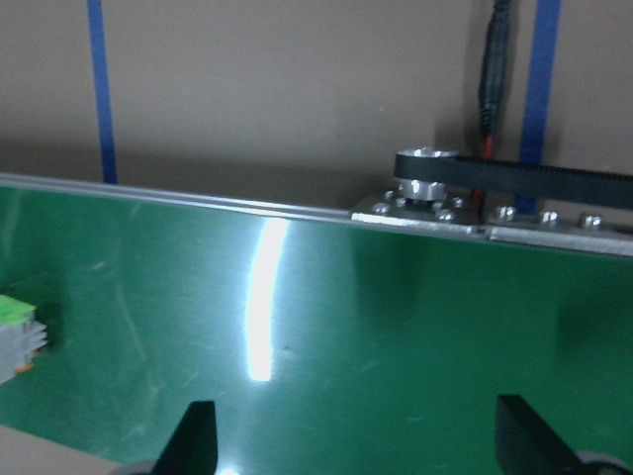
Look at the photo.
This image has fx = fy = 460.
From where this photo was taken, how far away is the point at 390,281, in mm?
176 millimetres
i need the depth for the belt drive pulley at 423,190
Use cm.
18.6 centimetres
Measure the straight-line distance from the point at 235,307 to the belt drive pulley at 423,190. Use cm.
9.5 centimetres
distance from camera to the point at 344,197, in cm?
24.7 centimetres
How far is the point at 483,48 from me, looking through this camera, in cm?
21.2 centimetres
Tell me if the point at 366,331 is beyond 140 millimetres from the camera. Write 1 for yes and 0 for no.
1
